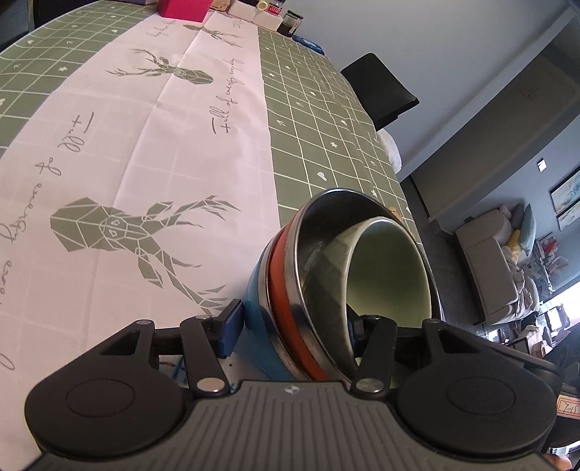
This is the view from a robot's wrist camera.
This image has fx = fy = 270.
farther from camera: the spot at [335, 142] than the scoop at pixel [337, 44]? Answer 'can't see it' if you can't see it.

can't see it

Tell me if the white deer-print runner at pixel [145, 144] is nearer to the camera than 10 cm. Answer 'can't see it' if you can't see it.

nope

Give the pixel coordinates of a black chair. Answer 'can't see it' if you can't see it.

[381, 86]

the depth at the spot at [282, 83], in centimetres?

48.0 cm

